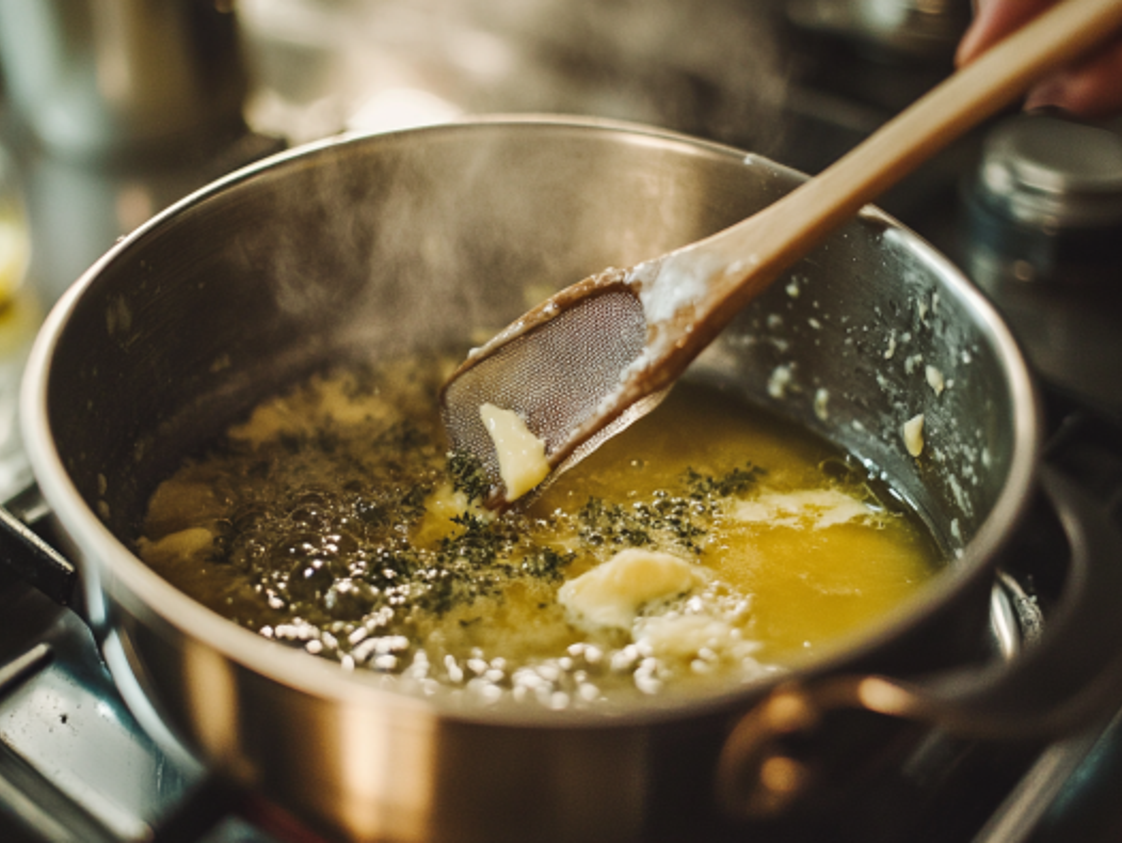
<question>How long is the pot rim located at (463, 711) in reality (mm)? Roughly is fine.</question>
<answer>184 mm</answer>
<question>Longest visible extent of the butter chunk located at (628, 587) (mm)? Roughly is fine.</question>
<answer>35 mm</answer>
